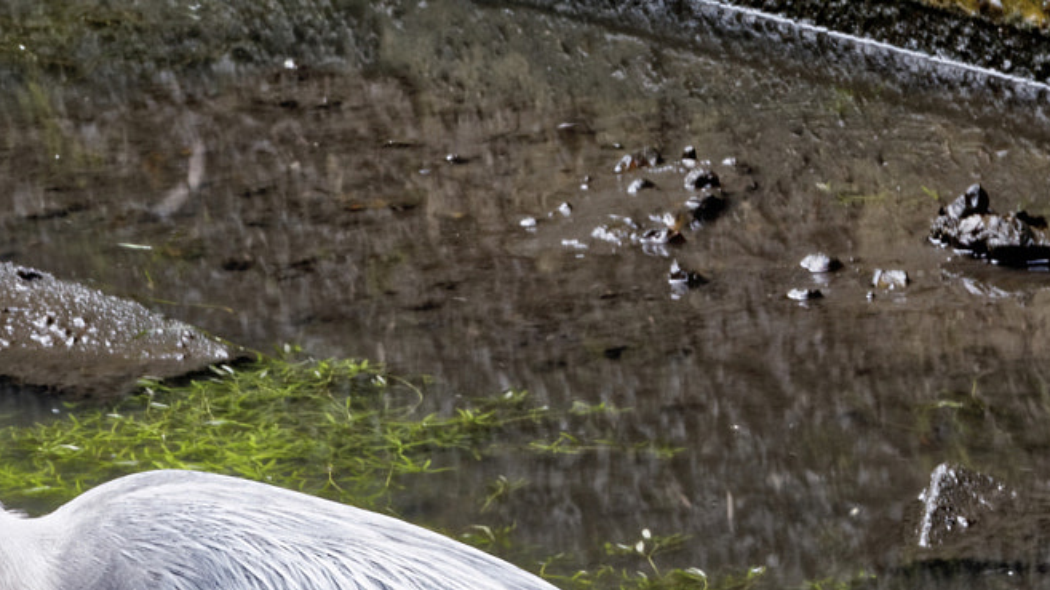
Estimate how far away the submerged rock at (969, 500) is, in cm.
1227.3
